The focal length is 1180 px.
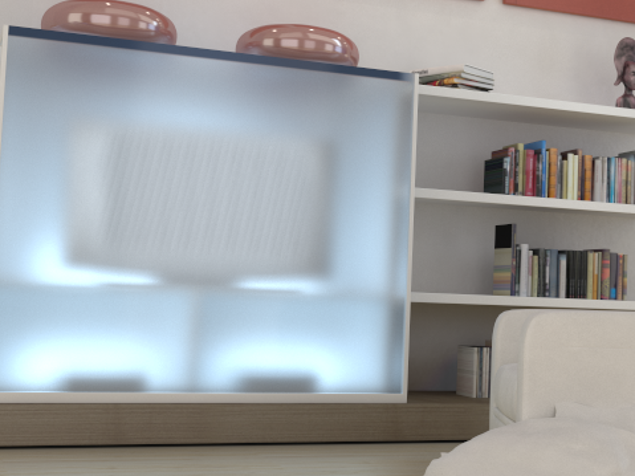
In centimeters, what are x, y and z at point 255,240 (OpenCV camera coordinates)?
(-25, 1, 475)

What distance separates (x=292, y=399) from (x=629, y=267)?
2210mm

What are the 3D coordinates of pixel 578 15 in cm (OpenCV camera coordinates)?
(136, -116, 601)

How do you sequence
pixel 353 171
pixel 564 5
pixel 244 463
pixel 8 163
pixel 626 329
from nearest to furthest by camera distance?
1. pixel 626 329
2. pixel 244 463
3. pixel 8 163
4. pixel 353 171
5. pixel 564 5

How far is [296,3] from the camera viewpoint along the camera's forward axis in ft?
18.2

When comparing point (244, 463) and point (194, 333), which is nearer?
point (244, 463)

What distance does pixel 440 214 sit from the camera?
18.8ft

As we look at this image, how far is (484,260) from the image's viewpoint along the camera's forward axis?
5.79m

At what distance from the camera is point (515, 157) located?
17.8 feet

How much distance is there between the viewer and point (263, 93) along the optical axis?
478 cm

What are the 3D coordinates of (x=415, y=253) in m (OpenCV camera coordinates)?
(0.48, 0.08, 5.68)

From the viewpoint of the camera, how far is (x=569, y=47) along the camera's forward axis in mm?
5987

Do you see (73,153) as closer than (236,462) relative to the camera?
No

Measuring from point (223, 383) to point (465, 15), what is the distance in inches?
90.9

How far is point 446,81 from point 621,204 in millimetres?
1038

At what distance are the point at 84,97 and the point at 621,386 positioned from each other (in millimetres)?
2304

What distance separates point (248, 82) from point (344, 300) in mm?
963

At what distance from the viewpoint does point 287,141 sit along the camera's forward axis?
15.8 feet

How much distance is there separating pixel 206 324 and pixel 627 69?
8.36 ft

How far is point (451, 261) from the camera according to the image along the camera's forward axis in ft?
18.8

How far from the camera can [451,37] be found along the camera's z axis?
5784 millimetres

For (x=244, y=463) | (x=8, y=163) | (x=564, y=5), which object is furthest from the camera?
(x=564, y=5)

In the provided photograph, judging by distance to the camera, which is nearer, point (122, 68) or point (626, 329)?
point (626, 329)
